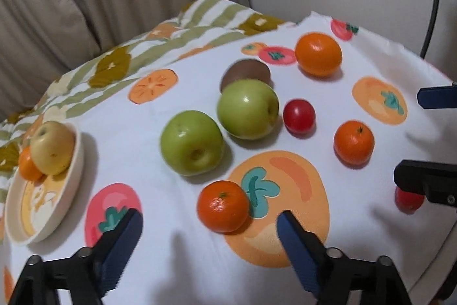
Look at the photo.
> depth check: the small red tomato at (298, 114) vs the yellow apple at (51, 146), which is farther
That's the yellow apple.
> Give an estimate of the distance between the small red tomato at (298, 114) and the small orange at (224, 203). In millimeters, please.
About 101 millimeters apart.
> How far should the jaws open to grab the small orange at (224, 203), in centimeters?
Just about 3.6 centimeters.
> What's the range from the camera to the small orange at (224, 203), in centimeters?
12.7 centimeters or so.
